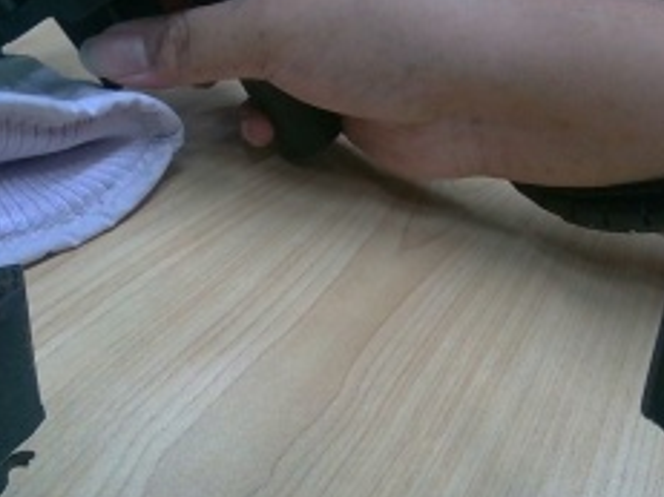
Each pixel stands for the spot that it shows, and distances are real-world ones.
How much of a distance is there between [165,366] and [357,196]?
10.5cm

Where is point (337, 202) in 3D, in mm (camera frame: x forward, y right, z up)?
(228, 1, 17)

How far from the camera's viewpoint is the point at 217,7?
189mm

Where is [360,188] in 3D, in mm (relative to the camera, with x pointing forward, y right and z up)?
(238, 10, 23)

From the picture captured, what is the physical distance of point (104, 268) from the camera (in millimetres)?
179

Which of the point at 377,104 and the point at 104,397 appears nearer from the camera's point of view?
the point at 104,397

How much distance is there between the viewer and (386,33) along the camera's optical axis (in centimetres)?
18.0

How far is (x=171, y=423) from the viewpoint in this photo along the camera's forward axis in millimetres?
142

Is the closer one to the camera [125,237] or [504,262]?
[125,237]

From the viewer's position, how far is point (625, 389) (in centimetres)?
17.8

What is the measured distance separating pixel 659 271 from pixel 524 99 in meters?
0.091

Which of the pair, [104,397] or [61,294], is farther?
[61,294]

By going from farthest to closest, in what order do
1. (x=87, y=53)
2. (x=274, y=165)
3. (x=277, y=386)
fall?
(x=274, y=165) → (x=87, y=53) → (x=277, y=386)

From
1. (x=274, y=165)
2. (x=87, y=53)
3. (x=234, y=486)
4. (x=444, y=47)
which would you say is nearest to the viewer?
(x=234, y=486)

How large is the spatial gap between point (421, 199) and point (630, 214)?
7.2cm

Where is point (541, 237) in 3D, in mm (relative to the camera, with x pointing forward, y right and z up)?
(233, 75, 4)

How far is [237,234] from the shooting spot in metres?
0.203

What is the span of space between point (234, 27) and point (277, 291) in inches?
3.16

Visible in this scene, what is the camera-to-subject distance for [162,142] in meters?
0.206

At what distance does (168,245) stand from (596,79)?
13.2 cm

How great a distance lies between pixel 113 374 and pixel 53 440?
22mm

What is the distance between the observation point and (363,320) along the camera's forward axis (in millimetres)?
182

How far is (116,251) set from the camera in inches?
7.31
